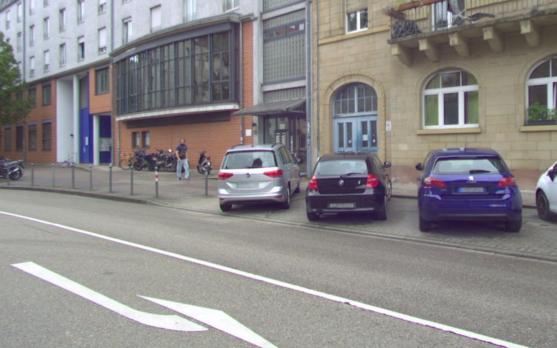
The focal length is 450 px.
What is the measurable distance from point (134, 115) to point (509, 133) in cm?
2149

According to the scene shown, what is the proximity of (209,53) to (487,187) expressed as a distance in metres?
17.4

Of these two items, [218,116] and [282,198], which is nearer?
[282,198]

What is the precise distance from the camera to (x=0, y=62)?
36.7m

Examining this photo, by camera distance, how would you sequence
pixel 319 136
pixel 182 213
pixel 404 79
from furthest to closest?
1. pixel 319 136
2. pixel 404 79
3. pixel 182 213

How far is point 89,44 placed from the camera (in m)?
34.1

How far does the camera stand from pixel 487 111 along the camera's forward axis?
41.8 feet

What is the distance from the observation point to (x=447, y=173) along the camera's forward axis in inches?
298

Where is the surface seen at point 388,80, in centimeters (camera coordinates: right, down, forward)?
(392, -322, 1568)

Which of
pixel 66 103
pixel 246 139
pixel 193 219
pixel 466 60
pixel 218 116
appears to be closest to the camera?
pixel 193 219

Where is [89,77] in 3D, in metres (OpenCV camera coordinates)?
(-13.54, -6.82, 34.07)

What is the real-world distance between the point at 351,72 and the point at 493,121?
5.94 meters

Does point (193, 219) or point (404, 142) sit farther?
point (404, 142)

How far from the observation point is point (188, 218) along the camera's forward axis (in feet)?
36.6

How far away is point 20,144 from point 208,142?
30.7m

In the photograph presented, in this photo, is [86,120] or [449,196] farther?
[86,120]

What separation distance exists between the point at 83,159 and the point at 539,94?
3266cm

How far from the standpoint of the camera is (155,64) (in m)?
25.6

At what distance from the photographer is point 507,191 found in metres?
7.21

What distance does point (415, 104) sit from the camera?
570 inches

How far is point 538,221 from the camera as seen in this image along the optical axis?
28.0ft

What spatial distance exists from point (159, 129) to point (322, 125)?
12712 mm

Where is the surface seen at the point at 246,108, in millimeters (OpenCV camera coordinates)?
(-1478, -2999, 21442)
